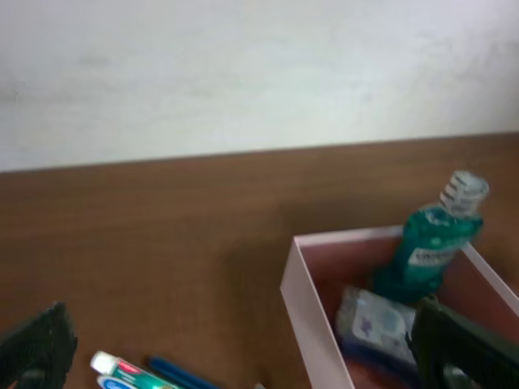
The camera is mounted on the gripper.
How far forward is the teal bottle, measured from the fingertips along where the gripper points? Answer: 21.8 cm
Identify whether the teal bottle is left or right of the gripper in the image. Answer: right
